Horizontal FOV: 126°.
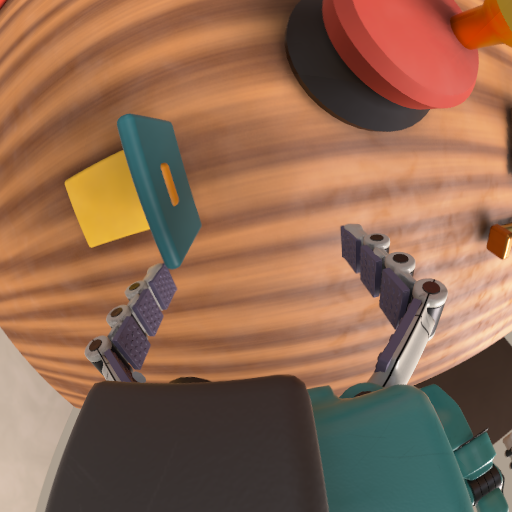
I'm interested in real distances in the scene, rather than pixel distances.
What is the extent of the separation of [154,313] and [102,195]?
0.462ft

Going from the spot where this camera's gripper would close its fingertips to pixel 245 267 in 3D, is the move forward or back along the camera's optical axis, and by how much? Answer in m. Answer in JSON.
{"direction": "forward", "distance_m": 0.082}

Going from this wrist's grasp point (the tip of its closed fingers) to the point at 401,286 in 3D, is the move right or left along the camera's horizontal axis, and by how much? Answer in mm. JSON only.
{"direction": "right", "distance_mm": 58}

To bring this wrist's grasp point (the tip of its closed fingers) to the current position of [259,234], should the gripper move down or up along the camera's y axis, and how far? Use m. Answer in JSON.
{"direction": "up", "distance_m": 0.022}

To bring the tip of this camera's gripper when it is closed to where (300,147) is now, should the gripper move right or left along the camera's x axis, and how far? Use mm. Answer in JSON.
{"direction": "right", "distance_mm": 39}

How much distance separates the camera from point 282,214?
8.13 inches

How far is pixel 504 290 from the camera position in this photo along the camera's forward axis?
268mm

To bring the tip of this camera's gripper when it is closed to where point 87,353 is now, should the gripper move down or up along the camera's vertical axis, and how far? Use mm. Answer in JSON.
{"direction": "down", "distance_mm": 42}

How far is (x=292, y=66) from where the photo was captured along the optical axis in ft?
0.459

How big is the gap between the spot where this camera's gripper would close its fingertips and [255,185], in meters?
0.077

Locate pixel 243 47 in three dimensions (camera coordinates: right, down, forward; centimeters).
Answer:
(-1.0, -17.0, 13.7)

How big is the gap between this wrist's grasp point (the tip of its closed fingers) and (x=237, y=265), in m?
0.082

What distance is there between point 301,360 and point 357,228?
0.239 meters

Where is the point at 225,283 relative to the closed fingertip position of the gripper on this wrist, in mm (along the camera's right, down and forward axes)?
(-30, 26, 90)

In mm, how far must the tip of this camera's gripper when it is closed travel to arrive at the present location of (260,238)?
70

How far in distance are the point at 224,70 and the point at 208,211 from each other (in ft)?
0.413

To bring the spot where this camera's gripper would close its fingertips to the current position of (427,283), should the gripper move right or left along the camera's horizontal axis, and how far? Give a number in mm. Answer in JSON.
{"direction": "right", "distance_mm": 68}

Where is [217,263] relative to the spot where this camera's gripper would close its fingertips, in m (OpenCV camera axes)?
(-0.036, 0.005, 0.079)

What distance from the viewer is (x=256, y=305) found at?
0.833ft

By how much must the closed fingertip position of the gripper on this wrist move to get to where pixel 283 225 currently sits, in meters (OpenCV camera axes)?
(0.027, -0.030, 0.062)
